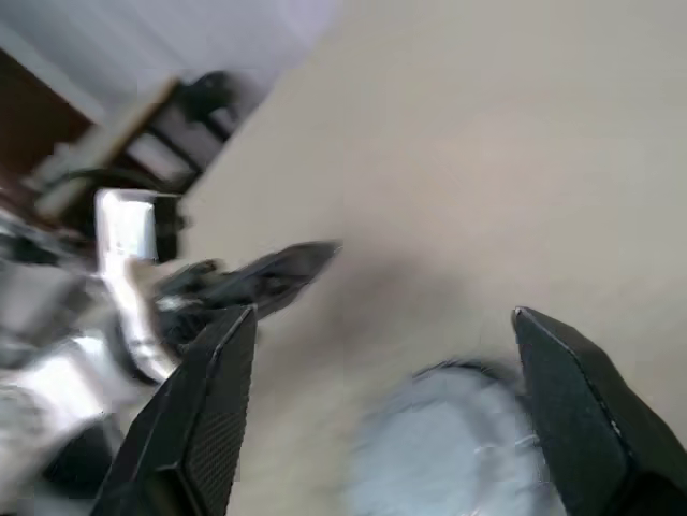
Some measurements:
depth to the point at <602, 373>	74 mm
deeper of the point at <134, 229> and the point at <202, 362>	the point at <134, 229>
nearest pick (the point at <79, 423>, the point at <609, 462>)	the point at <609, 462>
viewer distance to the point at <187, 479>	61 mm
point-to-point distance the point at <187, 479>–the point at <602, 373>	70 mm
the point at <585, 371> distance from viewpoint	74 mm
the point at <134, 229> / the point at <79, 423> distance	129 mm
